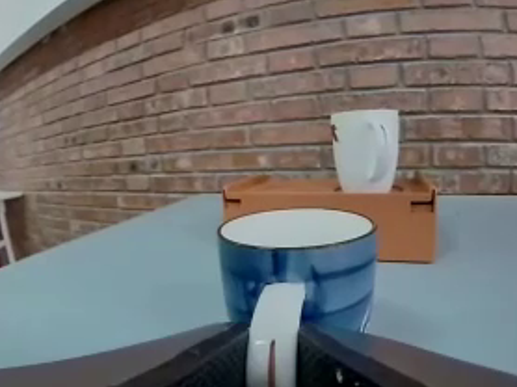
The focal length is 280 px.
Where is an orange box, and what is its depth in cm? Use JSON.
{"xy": [335, 200], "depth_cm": 28.4}
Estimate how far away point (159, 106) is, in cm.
78.6
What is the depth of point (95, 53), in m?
0.858
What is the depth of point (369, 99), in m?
0.574
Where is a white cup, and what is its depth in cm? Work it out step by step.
Position in the image: (367, 146)
Endpoints: (364, 110), (364, 192)
Size in the image = 192 - 110 = 82 px
Physical size ≈ 8.5 cm
Distance from the camera = focal length × physical size / size in the image = 280 × 8.5 / 82 = 29.0 cm
